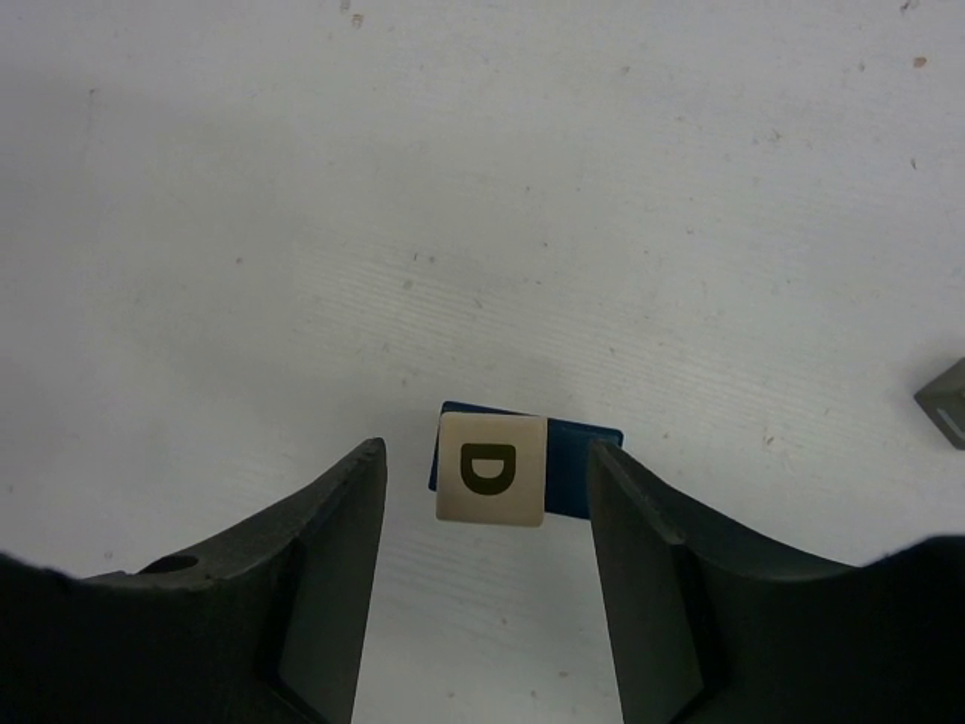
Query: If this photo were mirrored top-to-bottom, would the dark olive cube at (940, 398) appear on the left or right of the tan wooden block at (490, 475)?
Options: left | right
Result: right
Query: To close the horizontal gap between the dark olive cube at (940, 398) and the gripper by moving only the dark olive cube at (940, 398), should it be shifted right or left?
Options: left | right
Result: left
